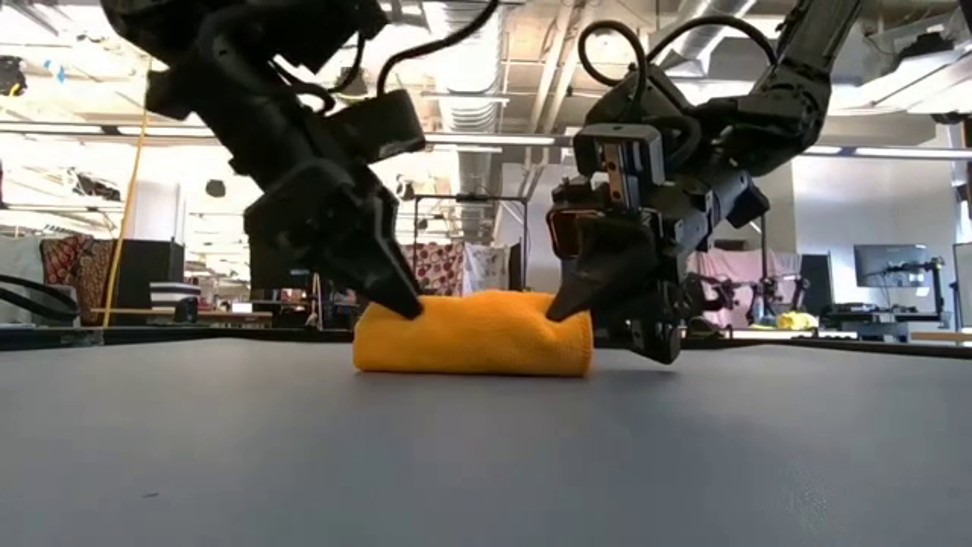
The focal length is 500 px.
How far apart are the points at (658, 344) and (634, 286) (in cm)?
6.9
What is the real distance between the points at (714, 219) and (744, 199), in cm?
5.4
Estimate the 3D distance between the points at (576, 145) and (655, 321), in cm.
12.8
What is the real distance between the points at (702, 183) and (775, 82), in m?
0.100
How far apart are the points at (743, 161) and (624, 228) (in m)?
0.162
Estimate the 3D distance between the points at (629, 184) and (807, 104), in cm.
15.5
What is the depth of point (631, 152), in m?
0.303
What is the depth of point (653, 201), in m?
0.340
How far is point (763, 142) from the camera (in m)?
0.370
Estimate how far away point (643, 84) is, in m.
0.376
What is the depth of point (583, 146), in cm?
32.4
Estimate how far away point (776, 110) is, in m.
0.349
